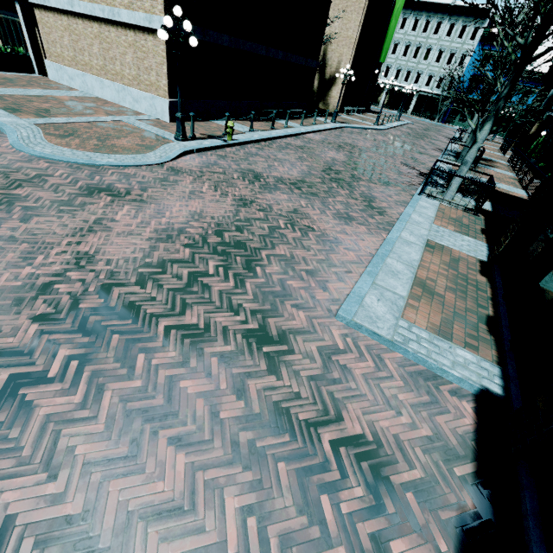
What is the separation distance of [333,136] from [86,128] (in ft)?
44.1

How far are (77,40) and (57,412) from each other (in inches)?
705

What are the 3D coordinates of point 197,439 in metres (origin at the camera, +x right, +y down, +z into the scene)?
(-0.79, 1.62, 2.75)

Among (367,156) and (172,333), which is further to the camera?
(367,156)

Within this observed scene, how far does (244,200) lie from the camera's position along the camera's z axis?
749 centimetres

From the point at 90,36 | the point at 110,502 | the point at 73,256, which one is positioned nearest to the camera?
the point at 110,502

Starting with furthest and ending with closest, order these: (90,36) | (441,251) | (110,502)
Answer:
(90,36)
(441,251)
(110,502)

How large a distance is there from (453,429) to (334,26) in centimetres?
3282

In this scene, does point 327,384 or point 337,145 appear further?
point 337,145

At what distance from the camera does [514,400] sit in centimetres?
355

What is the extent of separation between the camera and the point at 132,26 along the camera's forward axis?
11.2m

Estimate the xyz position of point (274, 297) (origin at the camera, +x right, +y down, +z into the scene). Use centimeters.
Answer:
(-4, 35, 461)

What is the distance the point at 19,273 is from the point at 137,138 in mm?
7475

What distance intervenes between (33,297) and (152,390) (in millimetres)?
2265

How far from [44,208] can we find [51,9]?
14960 mm

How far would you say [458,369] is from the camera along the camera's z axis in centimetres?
389

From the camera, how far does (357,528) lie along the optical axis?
2422 mm

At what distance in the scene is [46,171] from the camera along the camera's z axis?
675 centimetres

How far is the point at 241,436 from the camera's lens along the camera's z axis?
284 centimetres

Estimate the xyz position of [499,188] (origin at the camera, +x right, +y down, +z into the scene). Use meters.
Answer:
(11.07, -4.35, 13.70)

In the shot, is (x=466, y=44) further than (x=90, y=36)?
Yes

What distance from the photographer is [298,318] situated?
4320 mm

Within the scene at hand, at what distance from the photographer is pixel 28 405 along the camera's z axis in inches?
107
